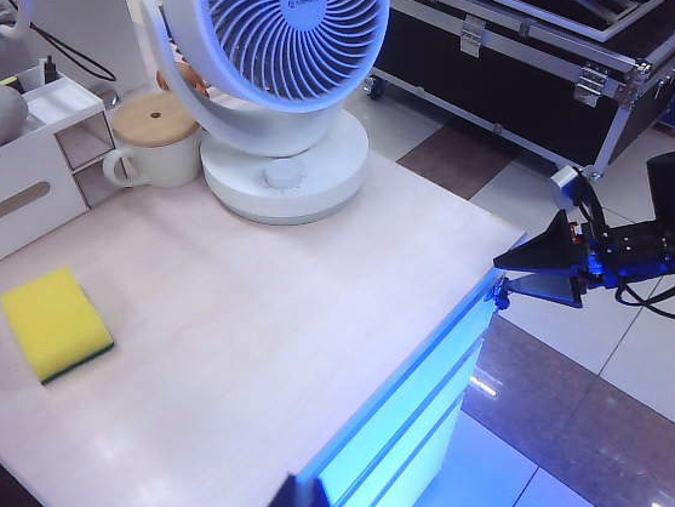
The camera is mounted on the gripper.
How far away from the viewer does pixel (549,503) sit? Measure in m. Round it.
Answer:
Roughly 1.18 metres.
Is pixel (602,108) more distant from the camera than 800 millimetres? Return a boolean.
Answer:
true
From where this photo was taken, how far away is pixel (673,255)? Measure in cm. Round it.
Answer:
It's roughly 52 centimetres from the lens.
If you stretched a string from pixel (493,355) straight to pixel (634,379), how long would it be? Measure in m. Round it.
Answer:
Best guess: 0.36 metres.
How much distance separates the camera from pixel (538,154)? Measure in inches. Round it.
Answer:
Pixel (538,154) sits about 79 inches away.
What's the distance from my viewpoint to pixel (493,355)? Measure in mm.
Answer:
Estimated at 1433 millimetres.
